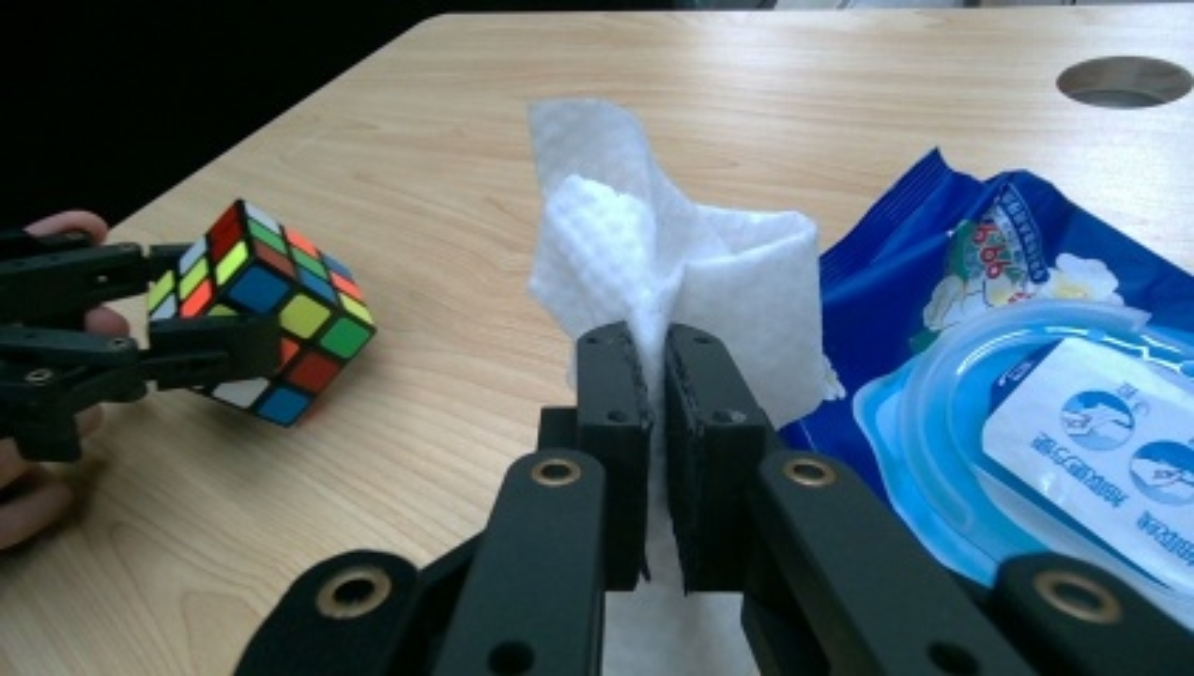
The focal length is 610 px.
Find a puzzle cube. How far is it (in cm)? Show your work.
Pixel: (254, 271)
Endpoints: (190, 248), (326, 384)
Apparent size = √((326 - 190)² + (384 - 248)²) = 192 px
Actual size ≈ 7.4 cm
Distance = focal length · actual size / apparent size = 610 · 7.4 / 192 = 23.5 cm
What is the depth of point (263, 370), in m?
0.223
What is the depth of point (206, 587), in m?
0.213
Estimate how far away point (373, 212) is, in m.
0.363
